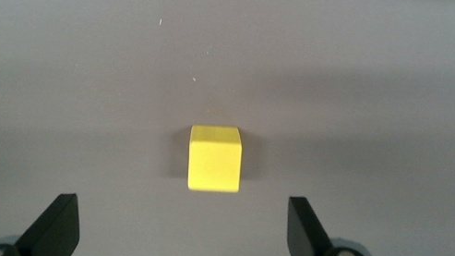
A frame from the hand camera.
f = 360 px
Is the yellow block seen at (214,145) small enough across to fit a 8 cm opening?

Yes.

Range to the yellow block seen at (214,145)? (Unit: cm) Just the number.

33.2

